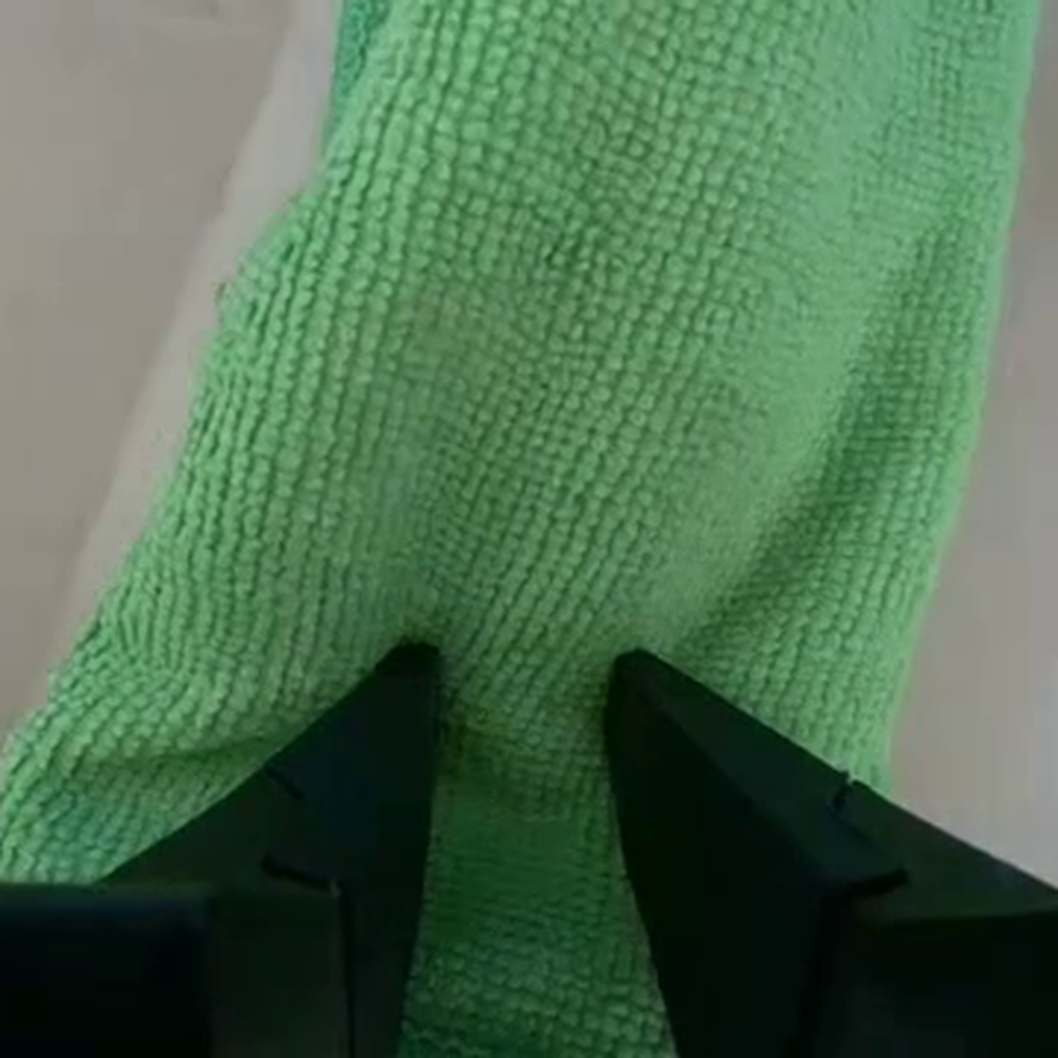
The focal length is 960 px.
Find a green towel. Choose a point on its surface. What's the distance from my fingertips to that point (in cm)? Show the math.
Where the fingertips would meet: pixel (519, 704), depth ≈ 11.0 cm
Green towel: pixel (583, 427), depth ≈ 9.8 cm
Ahead = object depth − fingertip depth = 9.8 − 11.0 = -1.2 cm
Right of the fingertips ≈ 0.6 cm
Down from the fingertips ≈ -3.0 cm
Straight-line distance = √(ahead² + right² + down²) = √((-1.2)² + 0.6² + (-3.0)²) = 3.3 cm
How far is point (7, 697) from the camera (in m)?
0.097
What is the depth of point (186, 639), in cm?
9.4
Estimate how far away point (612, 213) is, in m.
0.097
